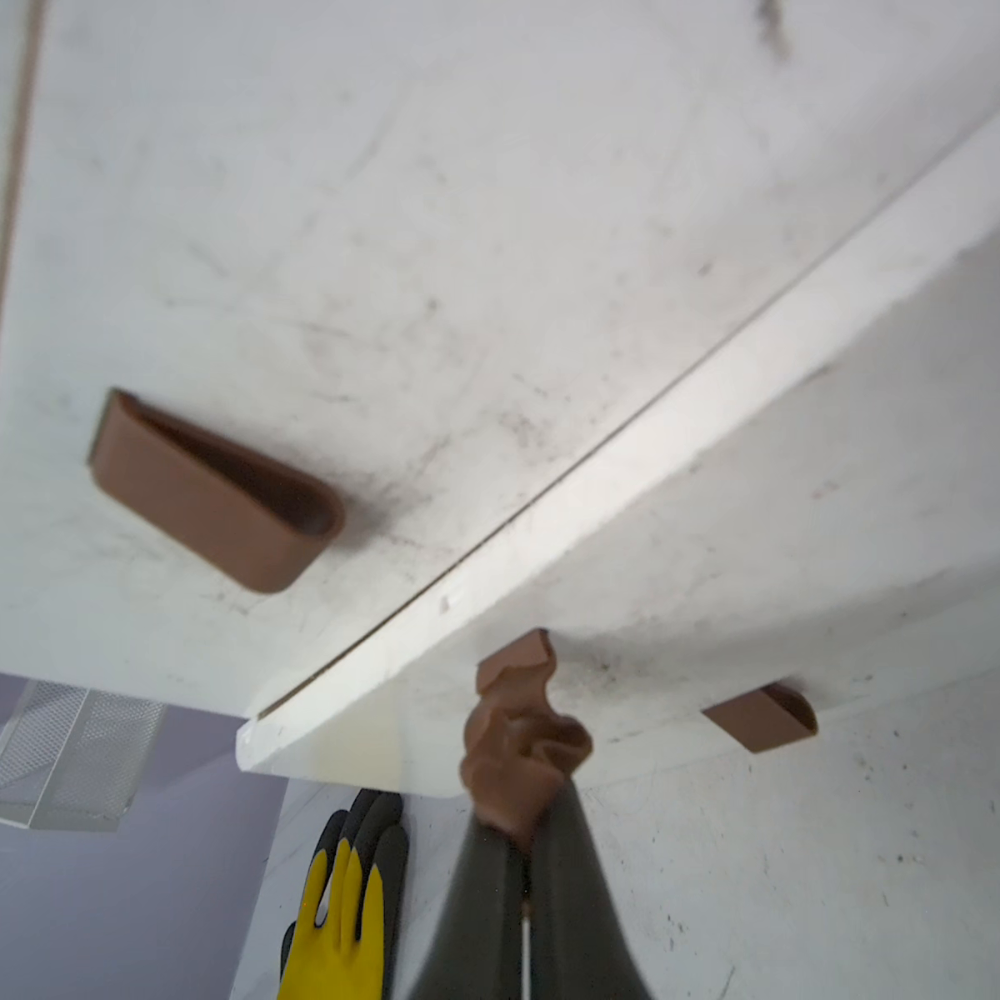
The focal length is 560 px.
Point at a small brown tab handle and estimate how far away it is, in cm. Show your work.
Location: (249, 512)
Edge pixels: (186, 546), (234, 442)
Apparent size = sqrt((234 - 186)**2 + (546 - 442)**2) = 115 px
True size ~ 1.6 cm
Distance = focal length * true size / apparent size = 560 * 1.6 / 115 = 7.8 cm
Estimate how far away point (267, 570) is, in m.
0.084
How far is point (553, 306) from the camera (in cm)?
6.3
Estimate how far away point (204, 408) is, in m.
0.075
